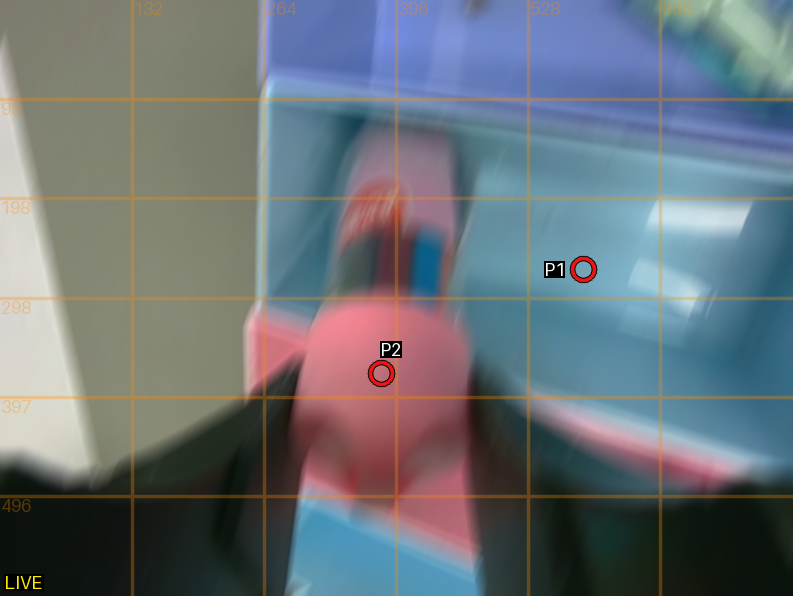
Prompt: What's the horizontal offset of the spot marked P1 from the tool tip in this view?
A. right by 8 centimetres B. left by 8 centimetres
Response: A. right by 8 centimetres

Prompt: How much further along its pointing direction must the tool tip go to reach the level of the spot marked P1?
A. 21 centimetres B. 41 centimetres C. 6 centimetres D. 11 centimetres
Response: C. 6 centimetres

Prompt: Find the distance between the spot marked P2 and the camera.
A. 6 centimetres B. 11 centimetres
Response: B. 11 centimetres

